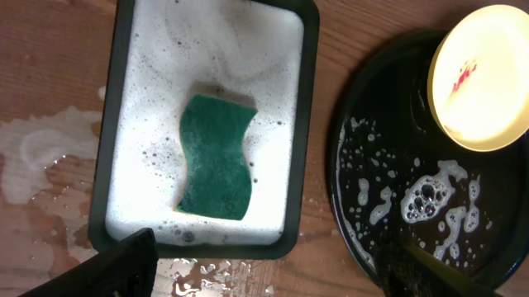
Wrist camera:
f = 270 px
* **the foamy small tray at pixel 277,124 vs the sponge at pixel 216,157 nearest fingers:** the sponge
